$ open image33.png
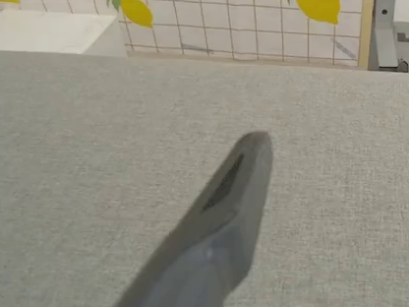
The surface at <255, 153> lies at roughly 9.8cm from the camera.
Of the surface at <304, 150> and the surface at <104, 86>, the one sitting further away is the surface at <104, 86>.
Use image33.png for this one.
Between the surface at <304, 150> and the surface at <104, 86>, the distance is 16.5cm.
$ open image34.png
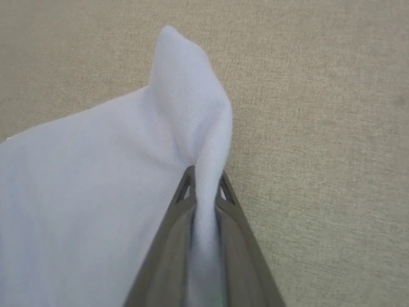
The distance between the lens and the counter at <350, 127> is 15.7cm.
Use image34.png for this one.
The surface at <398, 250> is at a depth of 13.3cm.
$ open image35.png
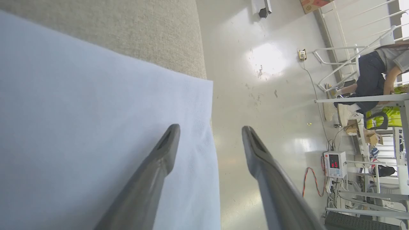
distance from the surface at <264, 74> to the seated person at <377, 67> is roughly 136.5cm
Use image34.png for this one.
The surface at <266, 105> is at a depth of 17.2cm.
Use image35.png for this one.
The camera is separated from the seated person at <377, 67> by 148.8cm.
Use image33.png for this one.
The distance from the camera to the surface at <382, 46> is 91.4cm.
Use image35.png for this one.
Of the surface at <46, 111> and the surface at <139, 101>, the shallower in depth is the surface at <46, 111>.
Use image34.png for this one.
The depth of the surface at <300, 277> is 13.9cm.
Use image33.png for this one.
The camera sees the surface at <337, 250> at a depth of 24.3cm.
